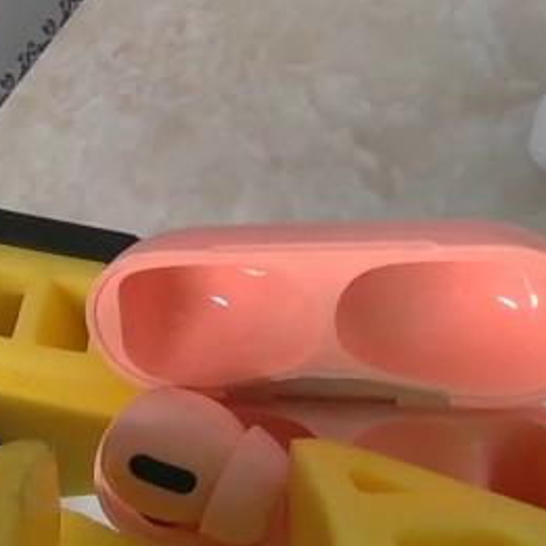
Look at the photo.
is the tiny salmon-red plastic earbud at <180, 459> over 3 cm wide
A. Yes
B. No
B. No
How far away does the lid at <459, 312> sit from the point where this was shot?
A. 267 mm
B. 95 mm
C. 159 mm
B. 95 mm
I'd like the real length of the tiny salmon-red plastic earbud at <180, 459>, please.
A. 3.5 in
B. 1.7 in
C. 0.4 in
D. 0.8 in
D. 0.8 in
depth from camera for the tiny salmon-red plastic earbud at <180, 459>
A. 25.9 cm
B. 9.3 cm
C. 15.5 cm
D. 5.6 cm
B. 9.3 cm
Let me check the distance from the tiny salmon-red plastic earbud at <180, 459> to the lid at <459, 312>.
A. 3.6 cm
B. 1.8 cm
A. 3.6 cm
